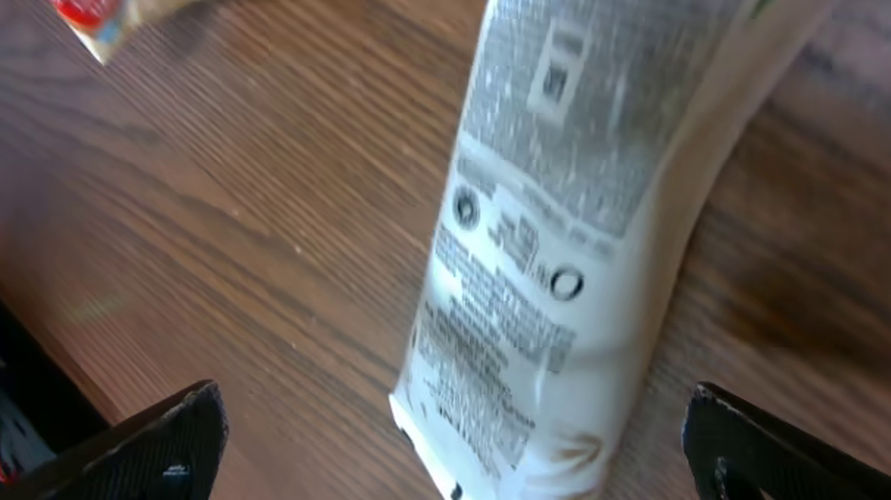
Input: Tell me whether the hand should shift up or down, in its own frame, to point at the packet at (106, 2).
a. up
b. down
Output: a
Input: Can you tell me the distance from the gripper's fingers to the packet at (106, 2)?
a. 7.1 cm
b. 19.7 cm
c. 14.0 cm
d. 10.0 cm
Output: c
